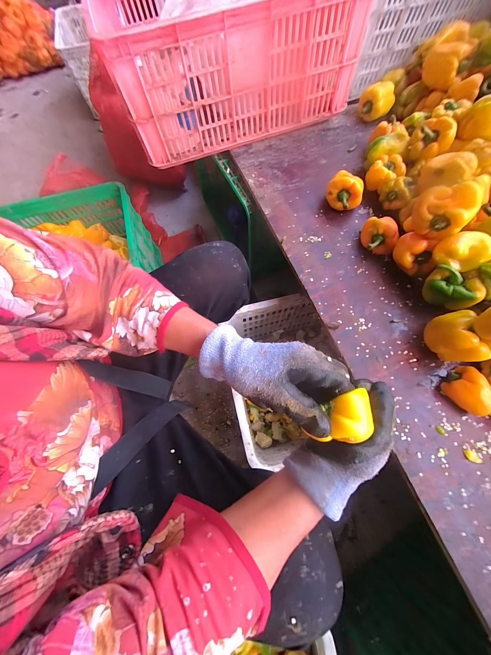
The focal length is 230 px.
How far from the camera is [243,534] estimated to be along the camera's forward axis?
216mm

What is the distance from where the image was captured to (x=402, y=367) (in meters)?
0.41

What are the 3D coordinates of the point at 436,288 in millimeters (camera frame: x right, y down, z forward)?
(355, -73, 422)

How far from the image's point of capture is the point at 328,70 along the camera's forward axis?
1.858 ft

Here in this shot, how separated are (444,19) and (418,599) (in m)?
1.47

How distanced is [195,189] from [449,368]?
1.18 m

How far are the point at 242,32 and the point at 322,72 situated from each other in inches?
9.02

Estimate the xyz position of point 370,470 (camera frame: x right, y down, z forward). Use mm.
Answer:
(124, 141, 224)

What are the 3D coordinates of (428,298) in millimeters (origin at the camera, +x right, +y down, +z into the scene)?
(357, -56, 442)

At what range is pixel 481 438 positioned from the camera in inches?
14.43

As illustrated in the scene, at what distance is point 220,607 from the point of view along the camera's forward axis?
185 millimetres

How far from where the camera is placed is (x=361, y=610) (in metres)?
0.50

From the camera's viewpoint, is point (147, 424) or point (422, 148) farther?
point (422, 148)

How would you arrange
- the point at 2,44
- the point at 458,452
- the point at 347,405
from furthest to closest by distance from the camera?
the point at 2,44 → the point at 458,452 → the point at 347,405

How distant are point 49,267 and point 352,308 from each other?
0.47m

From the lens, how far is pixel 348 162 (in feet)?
2.11

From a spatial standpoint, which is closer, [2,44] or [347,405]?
[347,405]

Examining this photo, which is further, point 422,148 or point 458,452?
point 422,148

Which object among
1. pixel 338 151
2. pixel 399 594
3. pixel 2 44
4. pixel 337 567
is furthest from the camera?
pixel 2 44

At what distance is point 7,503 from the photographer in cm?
16.0

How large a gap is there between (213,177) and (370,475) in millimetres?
1143

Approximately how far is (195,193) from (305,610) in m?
1.32

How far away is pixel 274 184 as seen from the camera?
59.4 centimetres
